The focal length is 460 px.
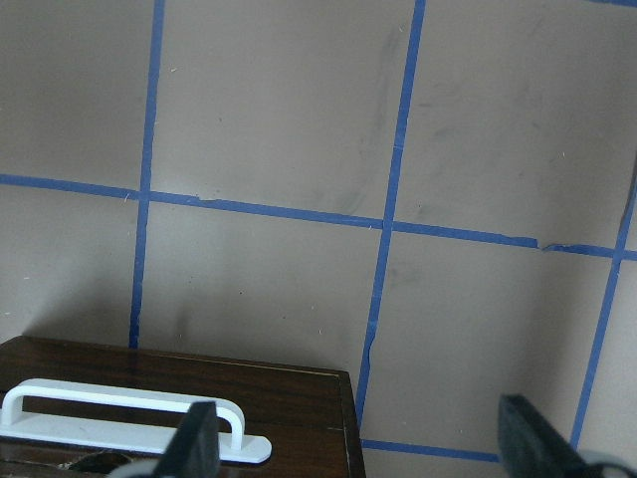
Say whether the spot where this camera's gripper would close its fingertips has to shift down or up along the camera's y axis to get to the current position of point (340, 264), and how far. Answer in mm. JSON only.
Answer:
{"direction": "up", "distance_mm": 34}

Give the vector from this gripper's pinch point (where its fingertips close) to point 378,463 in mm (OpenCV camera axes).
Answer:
(52, 184, 342)

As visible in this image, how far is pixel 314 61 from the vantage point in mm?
438

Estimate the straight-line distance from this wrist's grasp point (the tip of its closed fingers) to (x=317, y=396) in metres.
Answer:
0.28

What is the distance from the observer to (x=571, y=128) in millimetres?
448

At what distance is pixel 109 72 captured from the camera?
1.439ft

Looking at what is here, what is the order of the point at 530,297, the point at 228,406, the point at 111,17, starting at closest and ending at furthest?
1. the point at 228,406
2. the point at 111,17
3. the point at 530,297

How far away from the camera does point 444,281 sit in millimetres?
471

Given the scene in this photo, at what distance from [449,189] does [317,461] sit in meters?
0.28

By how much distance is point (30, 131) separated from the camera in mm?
447

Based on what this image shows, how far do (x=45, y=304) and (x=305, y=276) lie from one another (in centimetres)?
26.9

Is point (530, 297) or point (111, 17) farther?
point (530, 297)

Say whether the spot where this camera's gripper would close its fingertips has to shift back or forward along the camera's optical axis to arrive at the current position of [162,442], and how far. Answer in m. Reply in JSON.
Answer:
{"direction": "forward", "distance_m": 0.161}

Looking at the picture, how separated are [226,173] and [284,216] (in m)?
0.07

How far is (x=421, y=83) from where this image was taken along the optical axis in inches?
17.36

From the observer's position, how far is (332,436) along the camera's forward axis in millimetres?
369

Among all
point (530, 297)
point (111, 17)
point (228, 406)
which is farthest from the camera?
point (530, 297)

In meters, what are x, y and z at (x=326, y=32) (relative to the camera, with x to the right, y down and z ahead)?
(0.007, -0.196, 0.434)

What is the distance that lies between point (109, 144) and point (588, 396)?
0.56 metres

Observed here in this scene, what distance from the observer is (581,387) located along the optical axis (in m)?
0.49

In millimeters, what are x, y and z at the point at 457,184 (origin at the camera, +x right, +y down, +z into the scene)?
(136, -55, 456)

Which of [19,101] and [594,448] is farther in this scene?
[594,448]

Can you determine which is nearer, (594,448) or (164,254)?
(164,254)

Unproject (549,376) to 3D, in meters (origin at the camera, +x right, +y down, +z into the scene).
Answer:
(0.243, 0.144, 0.488)

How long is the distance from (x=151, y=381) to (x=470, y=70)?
41.1 centimetres

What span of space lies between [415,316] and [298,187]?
178 mm

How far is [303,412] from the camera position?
0.40 metres
